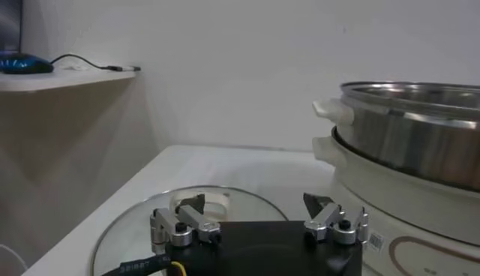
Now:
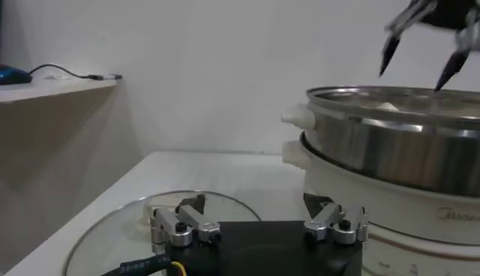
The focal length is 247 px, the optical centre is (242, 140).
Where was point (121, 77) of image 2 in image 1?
[139, 69]
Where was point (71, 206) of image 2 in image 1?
[87, 197]
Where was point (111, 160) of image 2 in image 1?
[127, 153]
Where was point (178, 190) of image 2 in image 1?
[199, 185]
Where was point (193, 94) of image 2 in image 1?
[212, 88]
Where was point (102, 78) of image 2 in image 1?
[121, 69]
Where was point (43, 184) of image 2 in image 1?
[60, 174]
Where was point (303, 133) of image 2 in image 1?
[335, 129]
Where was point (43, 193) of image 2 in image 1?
[60, 184]
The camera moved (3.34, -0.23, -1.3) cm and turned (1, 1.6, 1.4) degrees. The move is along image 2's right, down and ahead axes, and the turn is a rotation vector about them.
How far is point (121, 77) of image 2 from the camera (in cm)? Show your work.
Match in image 1: (139, 69)
Lens distortion: small
Without the rotation = (139, 69) rotated by (-1, -1.6, -1.4) degrees = (130, 75)
Disparity in x = 130 - 121 = 9 px, too small to triangulate
Depth by eye ≈ 71.4 cm
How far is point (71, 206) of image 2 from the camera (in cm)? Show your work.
Match in image 1: (87, 197)
Lens distortion: small
Without the rotation = (87, 197) rotated by (-1, -1.6, -1.4) degrees = (78, 207)
Disparity in x = 78 - 71 = 7 px, too small to triangulate
Depth by eye ≈ 87.6 cm
